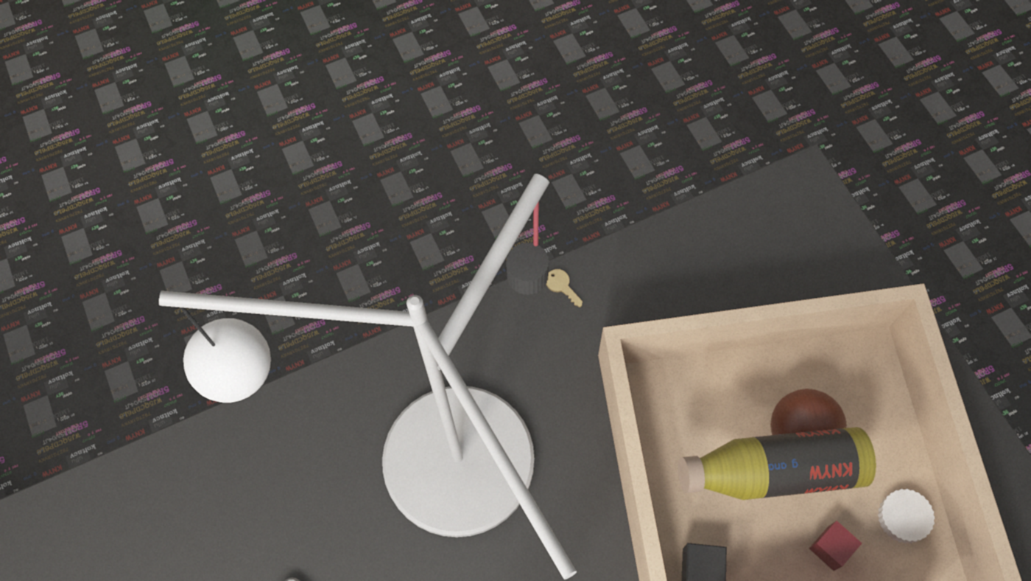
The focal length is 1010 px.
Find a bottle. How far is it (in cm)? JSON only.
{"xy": [783, 464], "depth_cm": 83.2}
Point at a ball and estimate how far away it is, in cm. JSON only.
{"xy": [227, 360], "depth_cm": 65.9}
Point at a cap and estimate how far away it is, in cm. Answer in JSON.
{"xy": [906, 516], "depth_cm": 90.8}
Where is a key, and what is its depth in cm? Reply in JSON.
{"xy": [562, 285], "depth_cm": 101.5}
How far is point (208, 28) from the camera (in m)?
2.198
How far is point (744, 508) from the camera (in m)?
0.925
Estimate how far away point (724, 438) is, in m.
0.951
